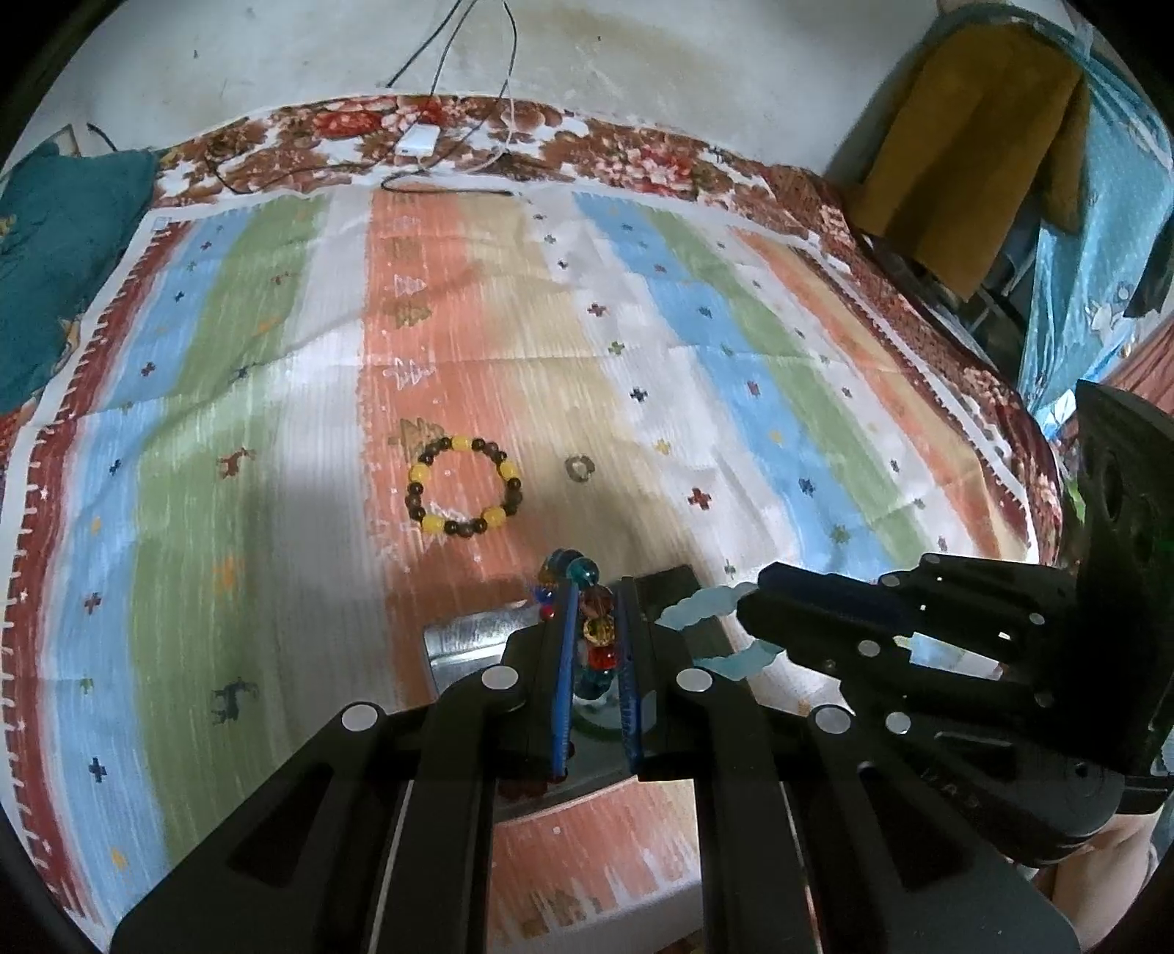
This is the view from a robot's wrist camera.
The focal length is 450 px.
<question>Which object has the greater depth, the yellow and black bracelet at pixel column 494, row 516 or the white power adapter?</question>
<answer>I'd go with the white power adapter.</answer>
